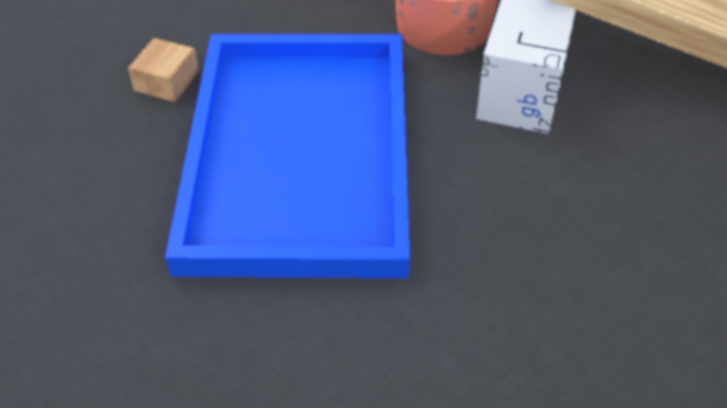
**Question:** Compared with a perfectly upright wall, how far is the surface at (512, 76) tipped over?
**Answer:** 0°

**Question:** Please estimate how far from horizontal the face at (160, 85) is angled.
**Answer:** 90°

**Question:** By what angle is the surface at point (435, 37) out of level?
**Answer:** 86°

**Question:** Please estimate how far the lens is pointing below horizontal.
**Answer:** 50°

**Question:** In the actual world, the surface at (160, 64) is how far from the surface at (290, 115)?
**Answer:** 6.4 centimetres

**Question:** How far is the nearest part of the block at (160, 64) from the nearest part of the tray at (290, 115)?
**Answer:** 0.6 centimetres

